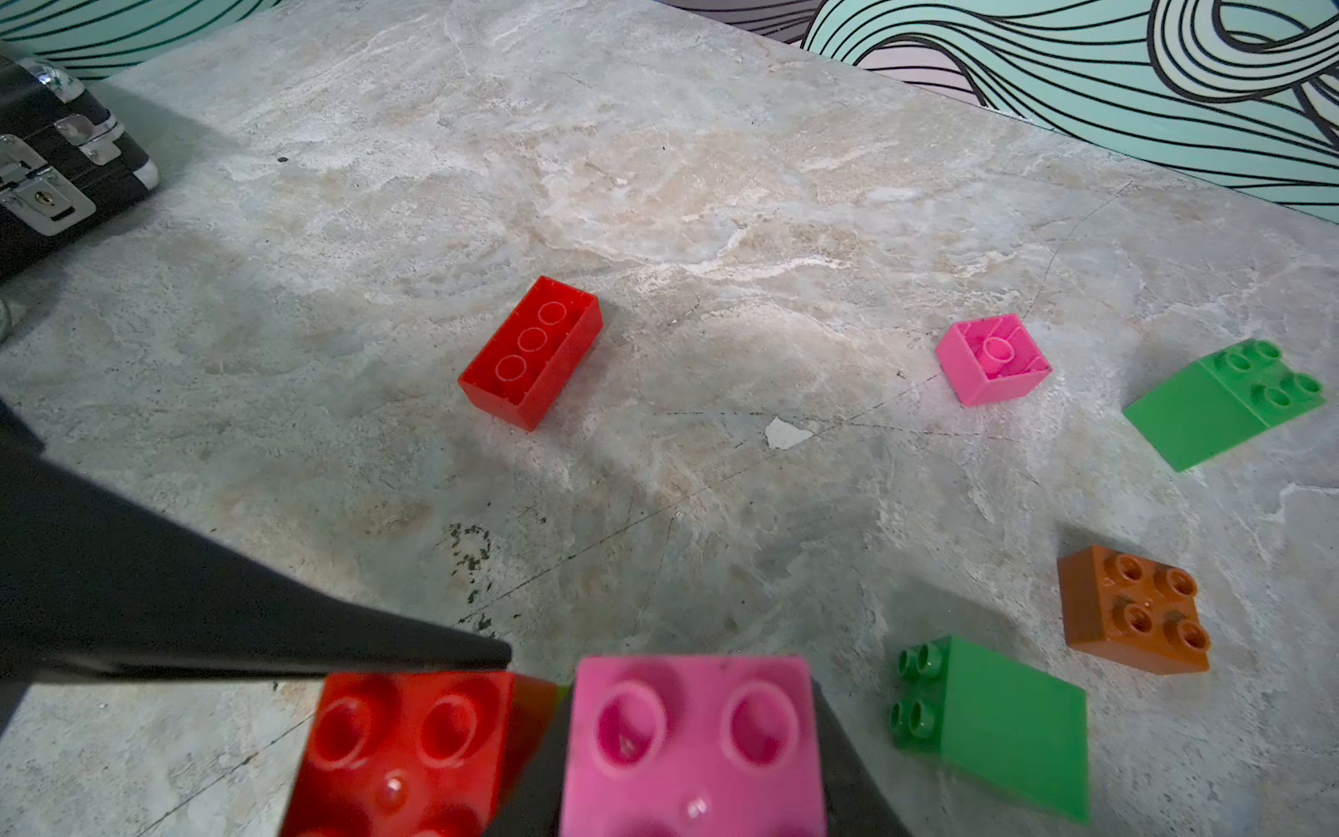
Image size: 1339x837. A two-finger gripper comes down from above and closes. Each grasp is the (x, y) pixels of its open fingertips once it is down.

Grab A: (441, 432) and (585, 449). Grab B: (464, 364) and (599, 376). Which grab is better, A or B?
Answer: B

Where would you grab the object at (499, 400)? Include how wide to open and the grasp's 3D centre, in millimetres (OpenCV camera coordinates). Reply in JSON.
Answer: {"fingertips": [[460, 340], [616, 389]], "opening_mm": 80, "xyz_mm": [-68, -22, 220]}

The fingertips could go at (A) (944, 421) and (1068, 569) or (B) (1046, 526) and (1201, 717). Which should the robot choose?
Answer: B

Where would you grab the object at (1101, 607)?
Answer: [[1108, 523], [1129, 719]]

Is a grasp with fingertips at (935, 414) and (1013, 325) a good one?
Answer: Yes

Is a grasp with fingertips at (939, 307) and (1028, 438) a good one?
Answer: Yes

